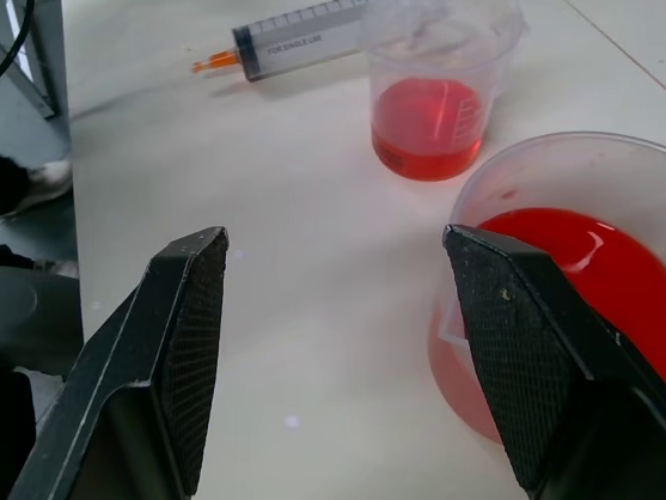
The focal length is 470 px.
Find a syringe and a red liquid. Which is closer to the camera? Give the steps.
Syringe: pixel (300, 38), depth ≈ 32.1 cm
Red liquid: pixel (413, 146), depth ≈ 26.2 cm
Depths: 26.2 < 32.1
Closer: red liquid
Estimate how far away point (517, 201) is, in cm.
18.3
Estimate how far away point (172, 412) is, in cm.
6.3
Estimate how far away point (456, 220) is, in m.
0.150
